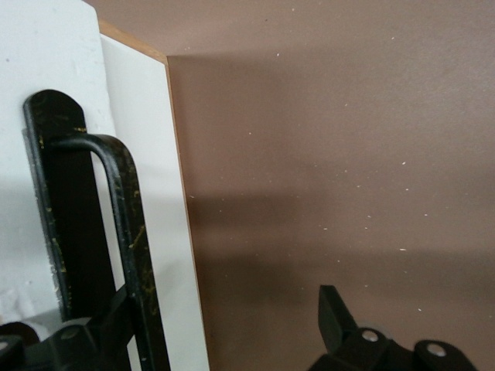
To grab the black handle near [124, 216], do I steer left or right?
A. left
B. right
A.

